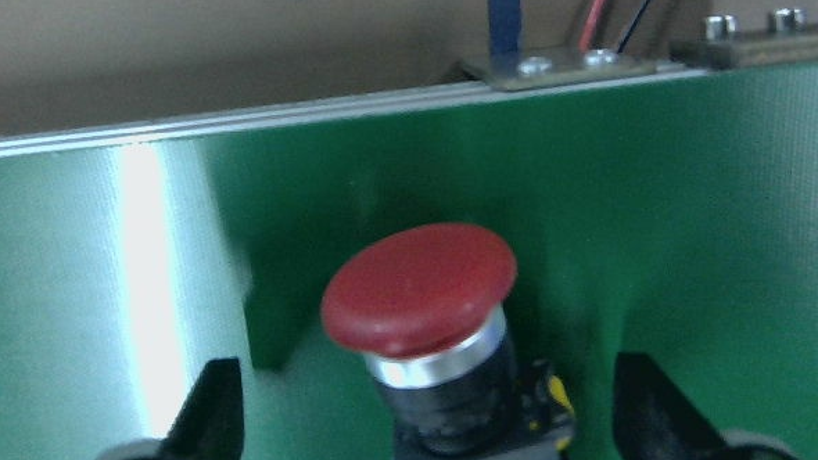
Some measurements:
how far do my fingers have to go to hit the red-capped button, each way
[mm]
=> 3 mm to the left, 33 mm up and 32 mm back
